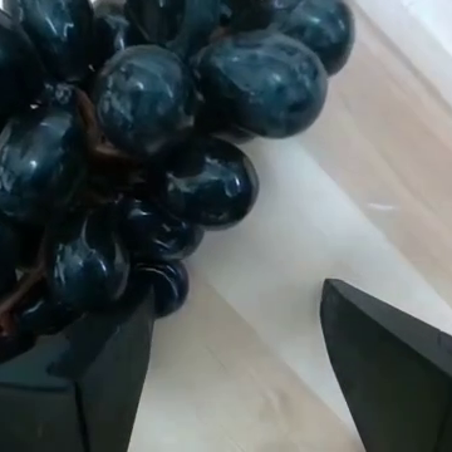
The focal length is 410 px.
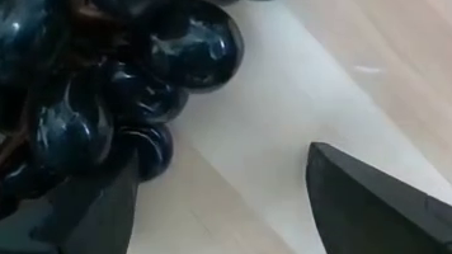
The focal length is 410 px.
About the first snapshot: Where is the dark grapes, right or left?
left
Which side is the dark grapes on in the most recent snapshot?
left
